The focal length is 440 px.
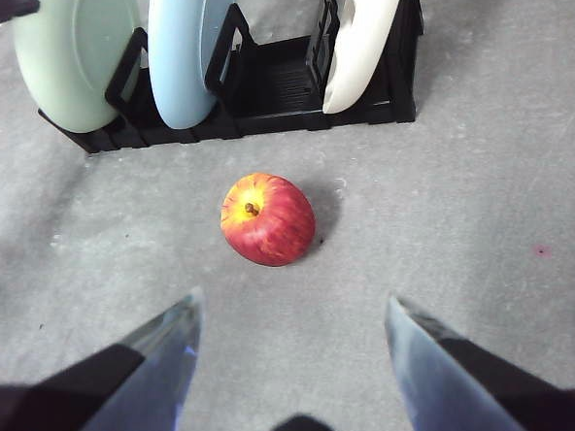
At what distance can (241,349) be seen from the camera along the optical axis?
0.348 m

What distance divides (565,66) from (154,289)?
40.0cm

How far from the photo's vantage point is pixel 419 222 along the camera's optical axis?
339mm

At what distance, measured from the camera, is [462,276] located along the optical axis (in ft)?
1.008

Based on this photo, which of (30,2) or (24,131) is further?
(24,131)

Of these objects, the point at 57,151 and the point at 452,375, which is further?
the point at 57,151

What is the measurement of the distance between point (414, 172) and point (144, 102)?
32.3 centimetres

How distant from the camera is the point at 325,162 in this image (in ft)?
1.319

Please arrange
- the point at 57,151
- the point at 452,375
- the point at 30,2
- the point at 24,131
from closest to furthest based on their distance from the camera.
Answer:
the point at 452,375, the point at 30,2, the point at 57,151, the point at 24,131

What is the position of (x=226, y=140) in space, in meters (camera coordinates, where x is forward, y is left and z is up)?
(0.468, 0.065, 0.080)

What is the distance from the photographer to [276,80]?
1.541ft

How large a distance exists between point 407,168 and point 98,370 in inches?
12.59

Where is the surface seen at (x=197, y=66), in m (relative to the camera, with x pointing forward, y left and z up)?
(0.376, 0.076, 0.127)

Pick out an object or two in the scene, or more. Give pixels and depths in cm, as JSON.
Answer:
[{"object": "apple", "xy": [266, 219], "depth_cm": 31.8}]

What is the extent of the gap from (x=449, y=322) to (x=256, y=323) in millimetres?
147

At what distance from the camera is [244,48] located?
0.481 meters

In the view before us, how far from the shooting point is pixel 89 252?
46.5cm

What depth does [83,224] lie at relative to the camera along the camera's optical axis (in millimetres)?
491
